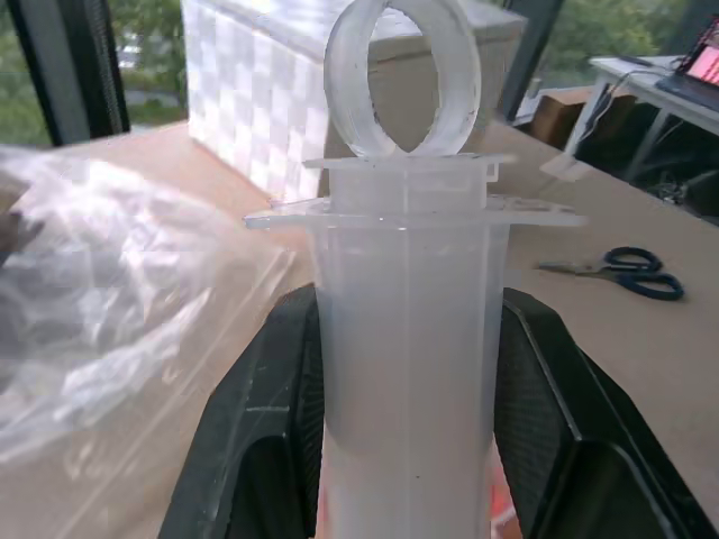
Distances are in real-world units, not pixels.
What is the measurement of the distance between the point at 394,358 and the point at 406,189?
30 mm

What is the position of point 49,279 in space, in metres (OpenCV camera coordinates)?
(-0.198, 0.006, 0.279)

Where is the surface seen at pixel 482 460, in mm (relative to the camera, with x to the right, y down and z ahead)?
(25, 38, 88)

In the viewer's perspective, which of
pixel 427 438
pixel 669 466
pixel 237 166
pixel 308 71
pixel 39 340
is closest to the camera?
pixel 669 466

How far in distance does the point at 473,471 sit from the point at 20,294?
0.288 m

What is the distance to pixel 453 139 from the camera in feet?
0.266

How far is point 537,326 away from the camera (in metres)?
0.074

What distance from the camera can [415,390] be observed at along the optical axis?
3.16 inches

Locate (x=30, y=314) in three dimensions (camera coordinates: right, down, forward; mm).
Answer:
(-198, 27, 262)

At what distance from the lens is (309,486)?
0.066 m

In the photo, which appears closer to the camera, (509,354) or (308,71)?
(509,354)

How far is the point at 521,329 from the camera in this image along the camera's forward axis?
0.246ft

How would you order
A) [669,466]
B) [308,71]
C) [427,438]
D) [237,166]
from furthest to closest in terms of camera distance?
[237,166]
[308,71]
[427,438]
[669,466]

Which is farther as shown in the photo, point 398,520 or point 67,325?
point 67,325

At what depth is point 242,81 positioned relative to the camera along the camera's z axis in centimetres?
46.2

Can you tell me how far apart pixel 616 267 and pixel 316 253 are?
1.597ft

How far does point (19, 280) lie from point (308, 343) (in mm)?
275

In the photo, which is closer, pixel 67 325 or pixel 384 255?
pixel 384 255

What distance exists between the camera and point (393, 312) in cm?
7.8

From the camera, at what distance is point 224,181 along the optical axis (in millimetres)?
473

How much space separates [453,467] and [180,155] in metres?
0.496

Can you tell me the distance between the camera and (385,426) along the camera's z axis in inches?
3.30
